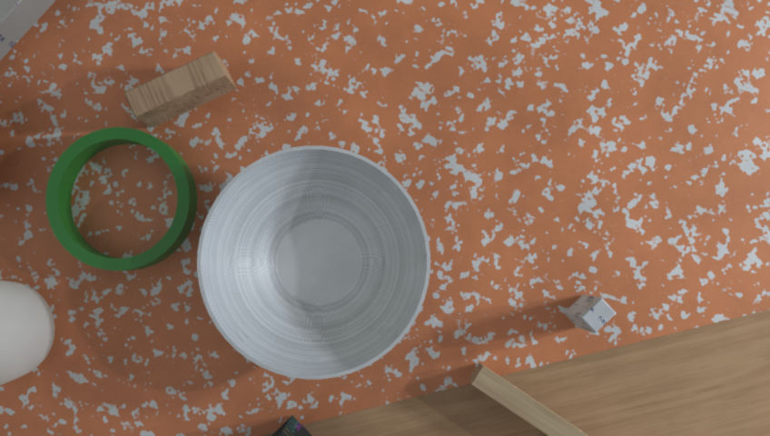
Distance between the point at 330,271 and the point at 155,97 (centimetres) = 16
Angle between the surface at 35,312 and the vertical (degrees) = 2
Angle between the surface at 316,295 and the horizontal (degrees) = 0
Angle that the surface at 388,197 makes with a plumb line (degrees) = 39
